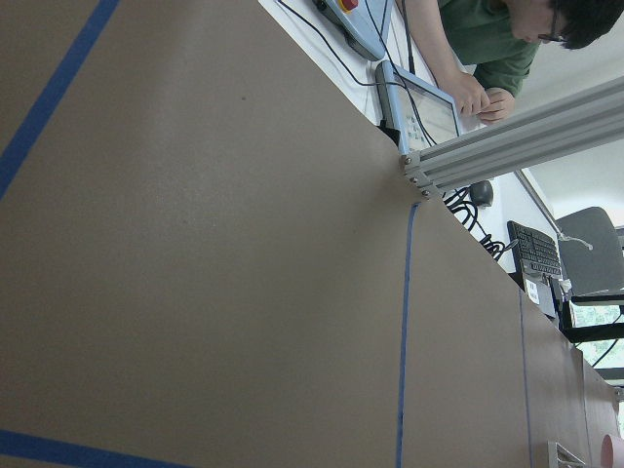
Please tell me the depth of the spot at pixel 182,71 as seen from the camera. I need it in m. 0.343 meters from the camera.
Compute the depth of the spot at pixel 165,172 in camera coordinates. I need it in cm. It's roughly 31.1 centimeters from the lens.
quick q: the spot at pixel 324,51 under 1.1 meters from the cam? Yes.
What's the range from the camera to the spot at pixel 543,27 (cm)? I'd say 104.2 centimeters.
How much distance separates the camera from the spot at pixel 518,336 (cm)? The spot at pixel 518,336 sits about 79.2 centimeters away.
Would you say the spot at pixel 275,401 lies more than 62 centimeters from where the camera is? No.
